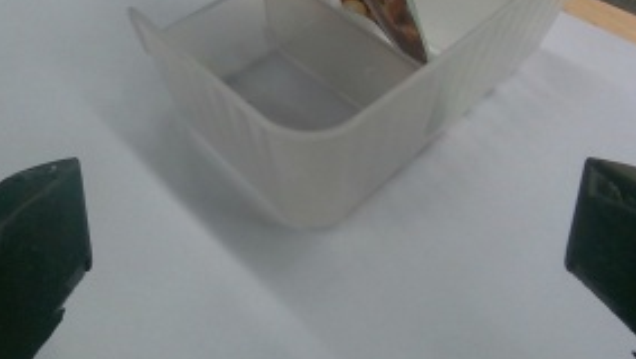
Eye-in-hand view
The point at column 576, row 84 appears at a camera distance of 31.5 cm.
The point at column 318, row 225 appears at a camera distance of 25.1 cm.
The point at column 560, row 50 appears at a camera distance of 33.1 cm.
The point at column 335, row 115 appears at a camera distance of 29.6 cm.
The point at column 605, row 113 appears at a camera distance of 30.1 cm.
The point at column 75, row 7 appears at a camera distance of 35.7 cm.
